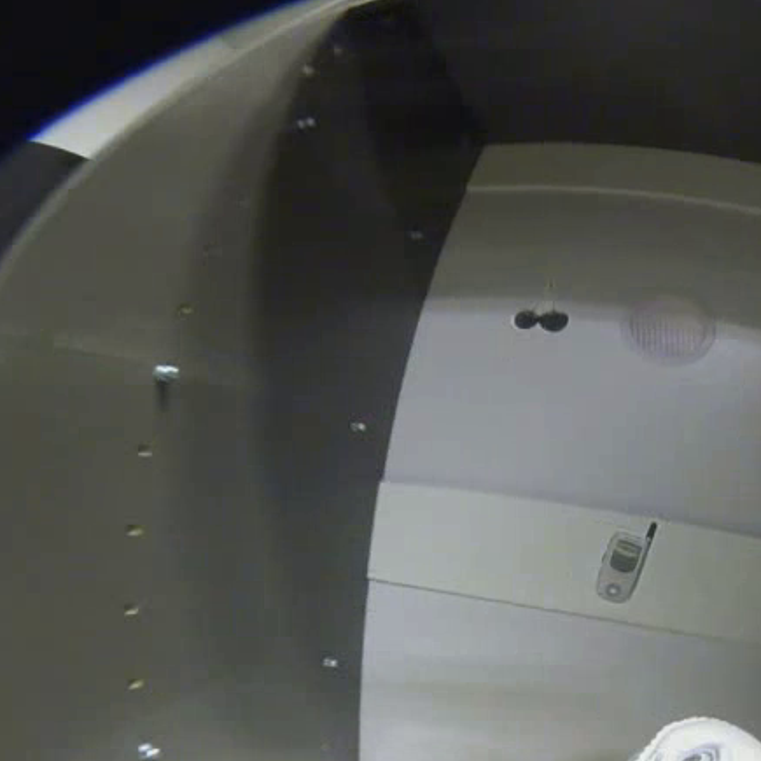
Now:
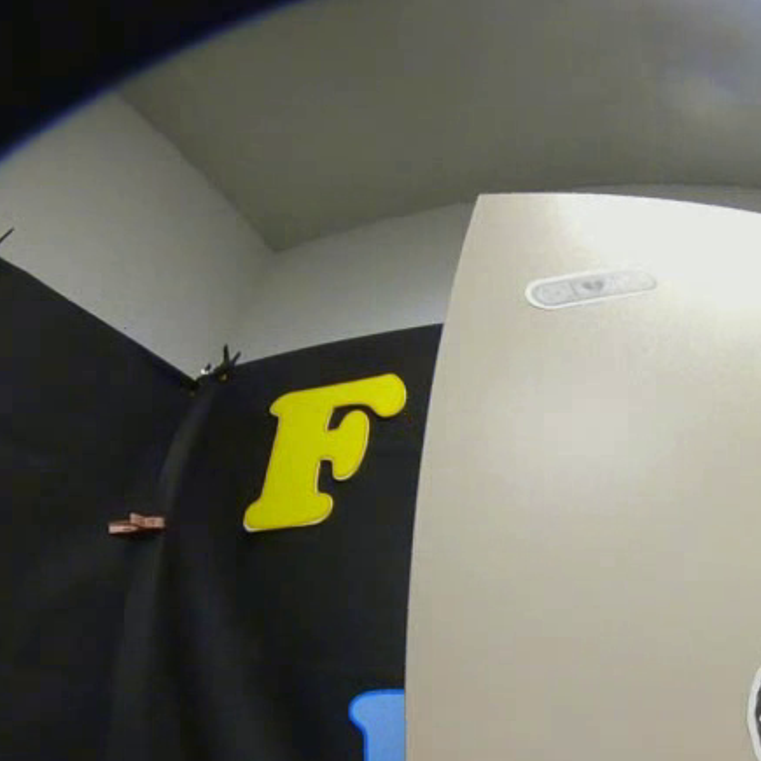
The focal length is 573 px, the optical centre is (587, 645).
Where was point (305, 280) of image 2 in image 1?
out of view
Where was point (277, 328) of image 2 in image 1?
out of view
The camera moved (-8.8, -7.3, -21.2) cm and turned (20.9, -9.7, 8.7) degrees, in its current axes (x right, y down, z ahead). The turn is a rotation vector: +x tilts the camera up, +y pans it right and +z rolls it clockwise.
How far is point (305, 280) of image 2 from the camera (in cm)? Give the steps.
In image 1: out of view, so can't triangulate
Estimated depth: about 96.7 cm
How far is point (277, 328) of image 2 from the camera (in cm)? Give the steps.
In image 1: out of view, so can't triangulate
Estimated depth: about 91.2 cm
